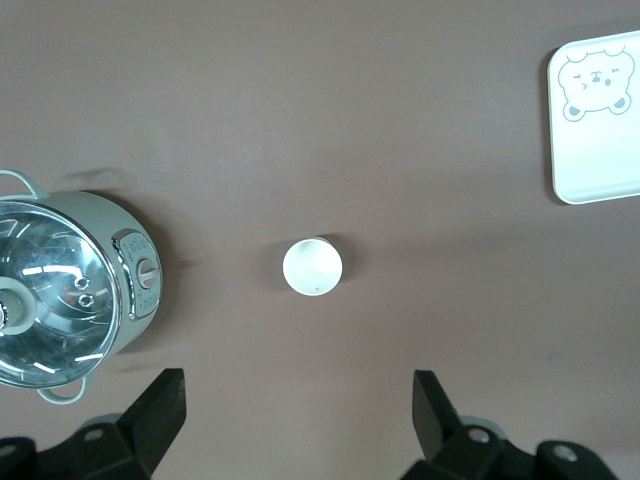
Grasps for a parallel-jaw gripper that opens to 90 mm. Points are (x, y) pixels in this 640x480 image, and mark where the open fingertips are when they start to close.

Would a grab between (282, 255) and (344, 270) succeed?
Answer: Yes

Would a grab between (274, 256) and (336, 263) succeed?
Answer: No

